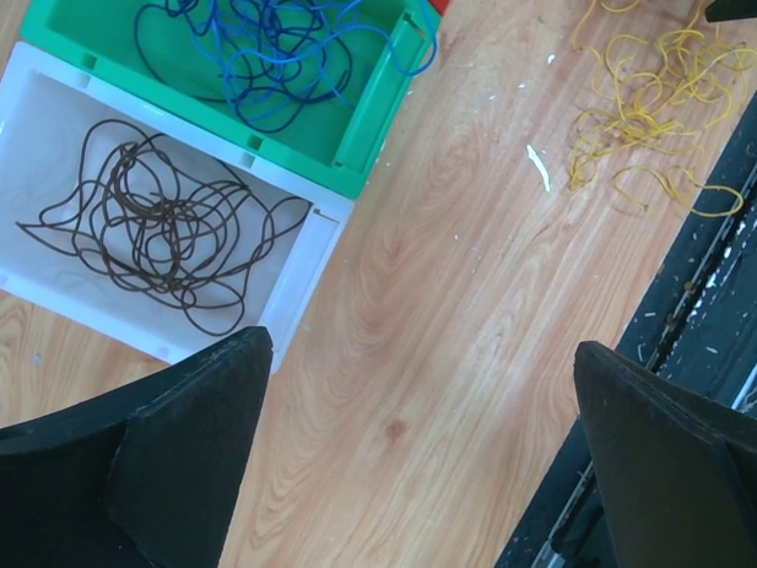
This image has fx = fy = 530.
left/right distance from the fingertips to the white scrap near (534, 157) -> right: 0.072 m
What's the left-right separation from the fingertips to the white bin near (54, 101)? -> left: 0.202 m
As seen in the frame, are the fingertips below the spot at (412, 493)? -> no
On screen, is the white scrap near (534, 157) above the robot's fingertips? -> yes
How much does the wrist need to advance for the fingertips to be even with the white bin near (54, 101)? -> about 0.170 m
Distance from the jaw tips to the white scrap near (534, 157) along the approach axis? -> about 0.214 m
